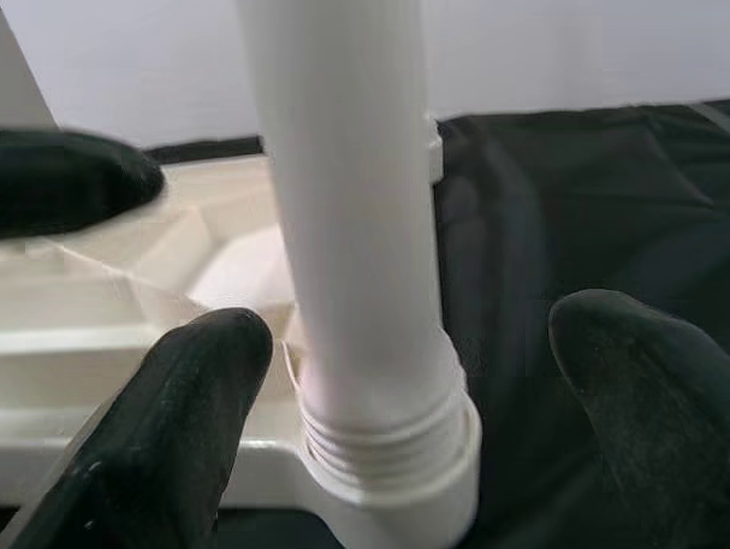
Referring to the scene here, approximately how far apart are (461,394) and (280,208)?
8.1 cm

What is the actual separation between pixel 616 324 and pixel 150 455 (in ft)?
0.23

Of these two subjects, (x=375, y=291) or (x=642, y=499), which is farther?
(x=375, y=291)

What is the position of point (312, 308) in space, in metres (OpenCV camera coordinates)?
(-0.014, 0.009, 0.126)

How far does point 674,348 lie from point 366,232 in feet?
0.22

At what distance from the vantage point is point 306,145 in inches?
4.13

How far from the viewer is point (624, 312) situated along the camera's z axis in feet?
0.26

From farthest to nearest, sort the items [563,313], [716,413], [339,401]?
[339,401] > [563,313] > [716,413]

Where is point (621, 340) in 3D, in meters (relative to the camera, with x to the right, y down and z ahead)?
(0.040, 0.010, 0.075)

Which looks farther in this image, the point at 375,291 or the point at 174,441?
the point at 375,291

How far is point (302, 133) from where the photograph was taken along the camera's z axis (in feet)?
0.34

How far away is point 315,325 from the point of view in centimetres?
12.8

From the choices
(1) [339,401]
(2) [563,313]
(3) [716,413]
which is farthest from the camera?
(1) [339,401]

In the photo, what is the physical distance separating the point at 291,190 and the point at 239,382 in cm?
4.6

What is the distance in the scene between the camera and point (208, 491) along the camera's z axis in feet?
0.24

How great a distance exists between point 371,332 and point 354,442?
0.113 ft

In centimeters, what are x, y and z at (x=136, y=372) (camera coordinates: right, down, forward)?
(-3.3, 1.4, 7.0)

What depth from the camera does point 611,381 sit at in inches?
3.16

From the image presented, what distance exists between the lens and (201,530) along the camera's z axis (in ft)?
0.23

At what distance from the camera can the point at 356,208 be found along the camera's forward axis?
0.11 m

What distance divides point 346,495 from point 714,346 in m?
0.11

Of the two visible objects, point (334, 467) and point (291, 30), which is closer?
point (291, 30)

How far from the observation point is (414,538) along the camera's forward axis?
0.483ft
